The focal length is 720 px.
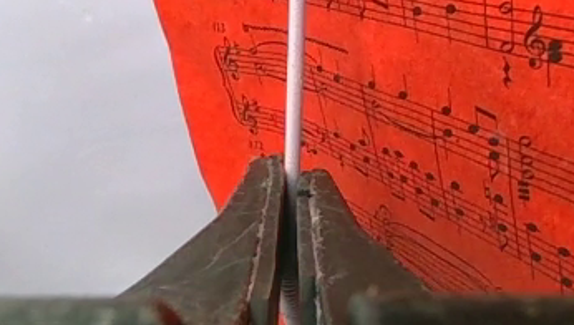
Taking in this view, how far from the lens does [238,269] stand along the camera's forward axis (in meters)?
0.092

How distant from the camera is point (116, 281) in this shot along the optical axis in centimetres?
78.6

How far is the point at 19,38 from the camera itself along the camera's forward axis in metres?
0.629

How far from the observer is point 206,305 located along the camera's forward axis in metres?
0.079

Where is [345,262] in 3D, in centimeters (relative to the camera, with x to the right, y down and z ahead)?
(0.8, 1.3, 9.4)

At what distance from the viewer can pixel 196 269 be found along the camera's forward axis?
0.092 m

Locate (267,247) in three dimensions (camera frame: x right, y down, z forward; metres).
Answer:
(-0.003, 0.012, 0.100)

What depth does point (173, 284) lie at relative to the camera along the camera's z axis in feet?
0.285

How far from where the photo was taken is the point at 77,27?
2.055ft

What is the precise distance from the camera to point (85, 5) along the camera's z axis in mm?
617

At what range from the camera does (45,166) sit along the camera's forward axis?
0.699 metres

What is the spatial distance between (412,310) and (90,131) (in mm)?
677

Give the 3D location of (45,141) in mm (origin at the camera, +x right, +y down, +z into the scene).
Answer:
(-228, -20, 684)
